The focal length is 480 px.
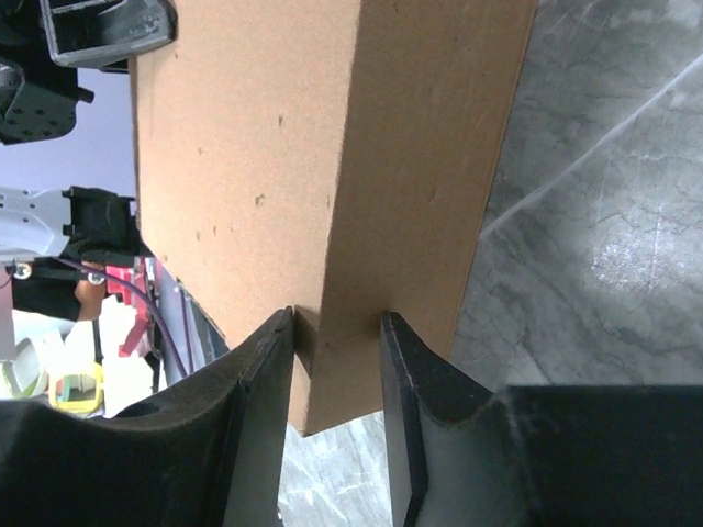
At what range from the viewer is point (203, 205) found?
0.648 feet

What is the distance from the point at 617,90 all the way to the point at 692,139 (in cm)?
2.3

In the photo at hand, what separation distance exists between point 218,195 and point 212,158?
0.050ft

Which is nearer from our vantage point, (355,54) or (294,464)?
(355,54)

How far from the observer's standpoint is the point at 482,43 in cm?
12.5

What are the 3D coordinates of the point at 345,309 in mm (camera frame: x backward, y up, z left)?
(-134, -13, 2)

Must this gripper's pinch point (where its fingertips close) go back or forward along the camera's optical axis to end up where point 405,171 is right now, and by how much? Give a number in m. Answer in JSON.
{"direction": "back", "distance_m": 0.021}

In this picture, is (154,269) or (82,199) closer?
(82,199)

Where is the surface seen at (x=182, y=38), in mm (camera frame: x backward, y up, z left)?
(-205, 97, 73)

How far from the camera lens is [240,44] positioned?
160mm

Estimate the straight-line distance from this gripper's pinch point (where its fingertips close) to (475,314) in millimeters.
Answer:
49

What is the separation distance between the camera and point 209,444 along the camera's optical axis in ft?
0.20

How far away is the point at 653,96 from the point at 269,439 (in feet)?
0.38

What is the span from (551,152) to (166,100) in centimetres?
17.9

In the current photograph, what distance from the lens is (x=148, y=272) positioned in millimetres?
1041

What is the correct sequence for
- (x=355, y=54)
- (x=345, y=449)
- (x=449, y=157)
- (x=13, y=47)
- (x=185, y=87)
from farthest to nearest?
(x=13, y=47) > (x=345, y=449) > (x=185, y=87) > (x=449, y=157) > (x=355, y=54)

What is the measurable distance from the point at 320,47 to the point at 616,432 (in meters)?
0.12

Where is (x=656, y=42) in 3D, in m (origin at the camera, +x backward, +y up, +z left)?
(-0.106, 0.051, -0.070)

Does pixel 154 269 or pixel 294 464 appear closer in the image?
pixel 294 464

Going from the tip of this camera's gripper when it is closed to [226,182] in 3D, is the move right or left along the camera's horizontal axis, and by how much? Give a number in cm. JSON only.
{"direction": "left", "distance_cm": 4.3}

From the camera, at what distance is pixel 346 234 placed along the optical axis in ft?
0.42

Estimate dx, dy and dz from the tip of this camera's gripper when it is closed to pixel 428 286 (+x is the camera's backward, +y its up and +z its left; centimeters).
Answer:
(-0.1, 1.1, -2.8)

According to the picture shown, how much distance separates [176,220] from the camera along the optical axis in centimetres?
23.2

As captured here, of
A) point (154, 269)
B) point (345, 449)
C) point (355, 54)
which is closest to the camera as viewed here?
point (355, 54)

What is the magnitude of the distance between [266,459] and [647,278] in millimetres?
96

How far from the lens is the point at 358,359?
142 millimetres

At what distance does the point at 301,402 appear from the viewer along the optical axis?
140mm
